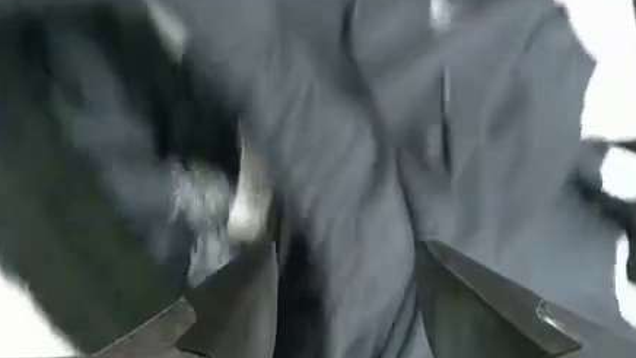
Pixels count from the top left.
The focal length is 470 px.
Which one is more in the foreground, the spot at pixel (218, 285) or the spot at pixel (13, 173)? spot at pixel (218, 285)
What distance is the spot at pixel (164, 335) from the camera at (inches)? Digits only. 2.5
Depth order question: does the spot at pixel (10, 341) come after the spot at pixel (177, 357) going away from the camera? yes
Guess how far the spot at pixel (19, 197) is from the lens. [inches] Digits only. 6.2
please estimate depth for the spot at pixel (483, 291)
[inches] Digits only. 3.1
